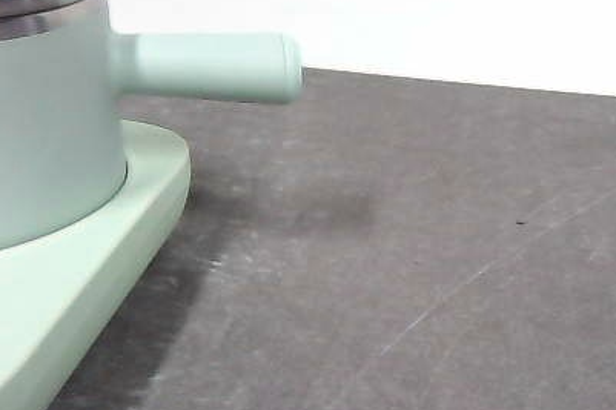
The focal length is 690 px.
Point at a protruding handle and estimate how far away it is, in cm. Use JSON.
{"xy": [249, 66], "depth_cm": 31.3}
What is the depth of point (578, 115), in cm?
63.5
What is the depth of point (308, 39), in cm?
67.8
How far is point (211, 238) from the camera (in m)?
0.401
